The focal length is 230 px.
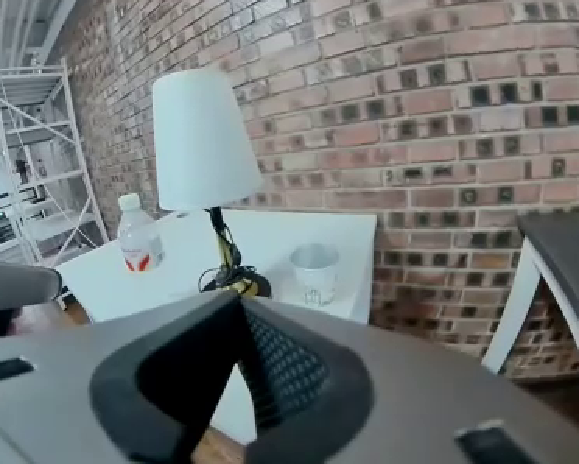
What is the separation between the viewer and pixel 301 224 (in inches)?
27.48

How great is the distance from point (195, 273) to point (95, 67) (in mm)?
1524

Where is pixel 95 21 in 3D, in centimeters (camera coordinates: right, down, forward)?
(-114.3, -125.4, 72.7)

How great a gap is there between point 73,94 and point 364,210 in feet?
7.216

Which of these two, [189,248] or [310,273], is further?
[189,248]

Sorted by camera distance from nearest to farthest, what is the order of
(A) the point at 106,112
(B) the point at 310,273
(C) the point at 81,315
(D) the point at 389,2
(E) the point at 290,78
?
(B) the point at 310,273
(D) the point at 389,2
(E) the point at 290,78
(A) the point at 106,112
(C) the point at 81,315

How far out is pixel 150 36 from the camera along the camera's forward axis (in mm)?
668

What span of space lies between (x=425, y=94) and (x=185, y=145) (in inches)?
22.30

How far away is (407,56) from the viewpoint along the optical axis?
457 mm

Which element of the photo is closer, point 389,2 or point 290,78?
point 389,2

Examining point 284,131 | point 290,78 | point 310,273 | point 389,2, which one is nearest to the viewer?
point 310,273

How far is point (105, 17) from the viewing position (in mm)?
697

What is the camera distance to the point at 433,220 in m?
0.623

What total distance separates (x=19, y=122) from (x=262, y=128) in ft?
8.139

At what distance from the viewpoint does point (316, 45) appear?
515mm

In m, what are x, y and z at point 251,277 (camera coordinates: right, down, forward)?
(-0.065, 0.082, 0.419)

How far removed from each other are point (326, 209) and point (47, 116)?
9.811 ft

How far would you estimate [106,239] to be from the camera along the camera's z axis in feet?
5.492

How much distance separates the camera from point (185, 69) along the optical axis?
2.257 feet

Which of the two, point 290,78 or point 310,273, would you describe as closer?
point 310,273

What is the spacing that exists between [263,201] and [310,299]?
0.488 metres

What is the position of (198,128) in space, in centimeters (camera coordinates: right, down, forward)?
(-10.4, -11.9, 24.0)

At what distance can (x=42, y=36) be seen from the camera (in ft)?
3.633
